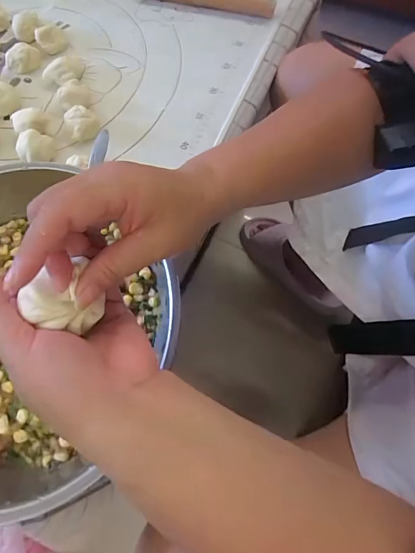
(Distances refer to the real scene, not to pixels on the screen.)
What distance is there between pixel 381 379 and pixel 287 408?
0.432 m

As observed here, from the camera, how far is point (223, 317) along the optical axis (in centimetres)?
86.8

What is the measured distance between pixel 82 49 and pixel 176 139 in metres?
0.213

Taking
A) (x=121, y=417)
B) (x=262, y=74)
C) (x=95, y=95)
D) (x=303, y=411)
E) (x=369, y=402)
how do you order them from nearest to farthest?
(x=121, y=417)
(x=369, y=402)
(x=95, y=95)
(x=262, y=74)
(x=303, y=411)

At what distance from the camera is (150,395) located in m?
0.213

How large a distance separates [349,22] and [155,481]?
1.290 meters

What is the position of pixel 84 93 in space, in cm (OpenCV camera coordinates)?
(-16.0, -23.7, 43.8)

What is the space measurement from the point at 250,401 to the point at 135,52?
2.247 ft

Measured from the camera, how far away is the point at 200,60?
19.21 inches

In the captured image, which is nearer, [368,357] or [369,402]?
[369,402]

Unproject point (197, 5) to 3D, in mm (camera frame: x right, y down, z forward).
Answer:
(-13, -421, 520)

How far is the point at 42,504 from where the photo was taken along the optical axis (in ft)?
0.859

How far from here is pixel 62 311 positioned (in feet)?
0.695

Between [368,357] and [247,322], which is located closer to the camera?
[368,357]

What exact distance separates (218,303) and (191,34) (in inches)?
21.59

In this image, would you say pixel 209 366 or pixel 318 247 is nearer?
pixel 318 247

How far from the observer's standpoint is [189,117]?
1.489 feet

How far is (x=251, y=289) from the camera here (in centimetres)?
87.7

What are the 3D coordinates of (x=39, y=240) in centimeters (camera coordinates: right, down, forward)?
(-8.2, -1.8, 17.3)

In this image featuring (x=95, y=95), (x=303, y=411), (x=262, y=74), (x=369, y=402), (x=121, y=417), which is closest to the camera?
(x=121, y=417)

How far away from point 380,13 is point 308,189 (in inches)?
43.58

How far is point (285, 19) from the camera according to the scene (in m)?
0.517

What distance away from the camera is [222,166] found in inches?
10.09
